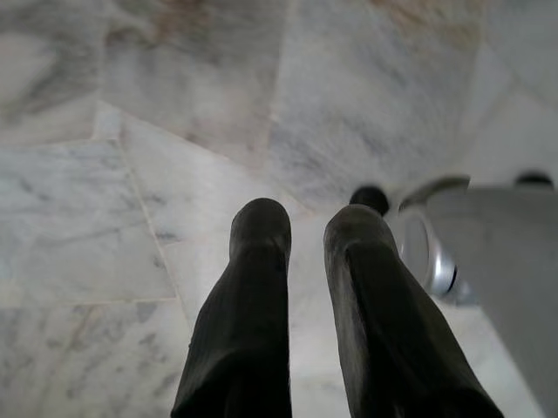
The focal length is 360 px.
What depth does the camera see the point at (306, 204) at? [inches]
24.8 in
What depth does the camera see the point at (392, 111) at? [inches]
23.3 in
What depth does the camera see the point at (483, 37) at? [inches]
22.3 in
